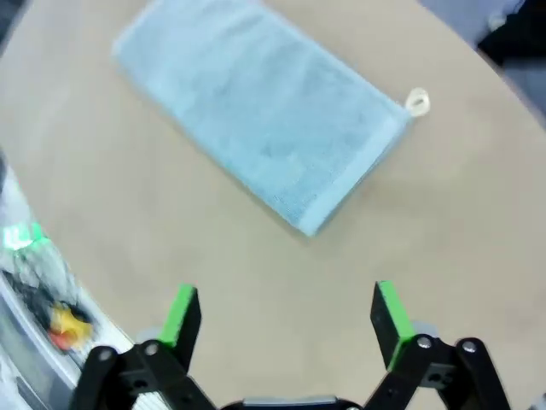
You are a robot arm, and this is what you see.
Looking at this photo, what's the depth of the spot at column 398, row 392 (centimeters)? Reply in plain English. The spot at column 398, row 392 sits 7 cm from the camera.
Looking at this photo, what's the depth of the spot at column 62, row 231 (centimeters)? Reply in plain English. The spot at column 62, row 231 sits 42 cm from the camera.
Looking at this photo, what's the depth of the spot at column 433, row 336 (centimeters)? Reply in plain English. The spot at column 433, row 336 sits 10 cm from the camera.
Looking at this photo, what's the depth of the spot at column 519, row 143 (centimeters)? Reply in plain English. The spot at column 519, row 143 sits 26 cm from the camera.
Looking at this photo, what's the depth of the spot at column 471, row 246 (centimeters)? Reply in plain English. The spot at column 471, row 246 sits 29 cm from the camera.
Looking at this photo, what's the depth of the spot at column 340, row 225 (centimeters)? Reply in plain English. The spot at column 340, row 225 sits 32 cm from the camera.
I want to know how far the spot at column 98, row 224 is from the camera. Use centimeters. Reply in plain English. The depth of the spot at column 98, row 224 is 40 cm.
Taking depth into account, what's the distance between the spot at column 98, row 224 and the spot at column 433, row 336 (centimeters)? Reply in plain English. Taking depth into account, the spot at column 98, row 224 and the spot at column 433, row 336 are 44 cm apart.
